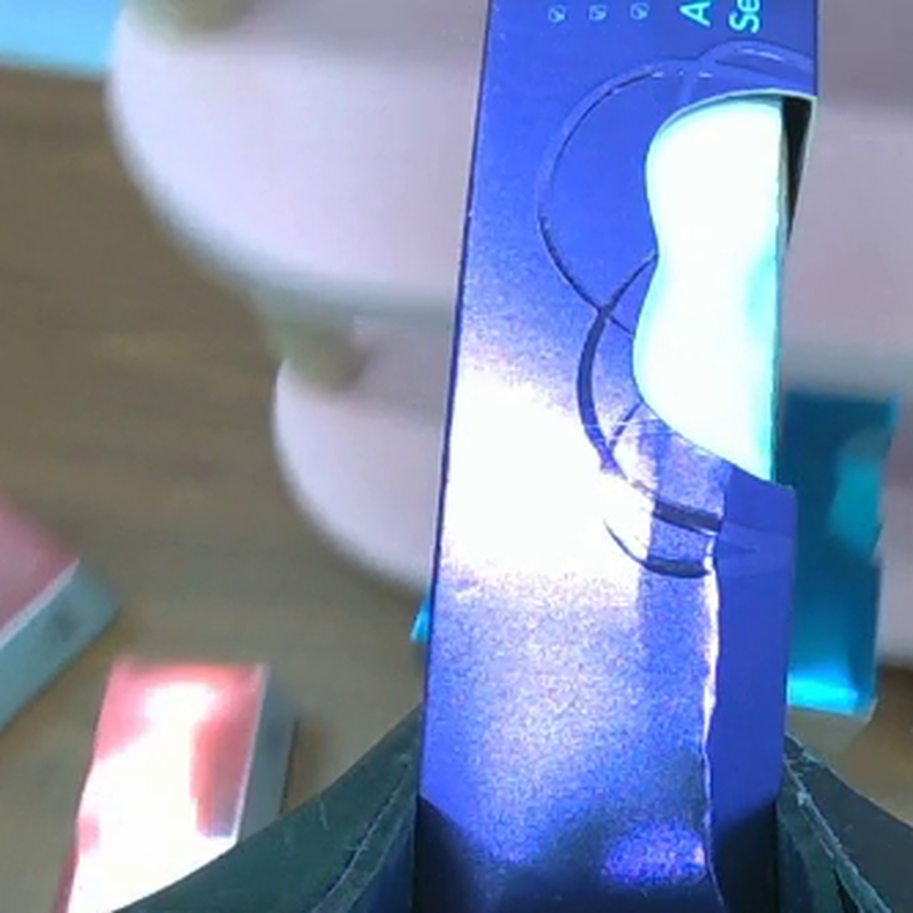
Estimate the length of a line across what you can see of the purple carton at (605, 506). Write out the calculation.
Actual span ≈ 4.0 cm
Edges: (443, 500), (793, 515)
Span in the image = sqrt((793 - 443)^2 + (515 - 500)^2) = 350 px
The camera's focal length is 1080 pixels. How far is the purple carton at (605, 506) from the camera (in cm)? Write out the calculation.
Depth = focal length * actual span / span in the image = 1080 * 4.0 / 350 = 12.3 cm
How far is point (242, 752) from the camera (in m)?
0.36
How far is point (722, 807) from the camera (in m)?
0.11
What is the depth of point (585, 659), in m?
0.12
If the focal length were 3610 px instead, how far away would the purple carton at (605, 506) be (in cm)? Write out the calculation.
Depth = focal length * actual span / span in the image = 3610 * 4.0 / 350 = 41.3 cm
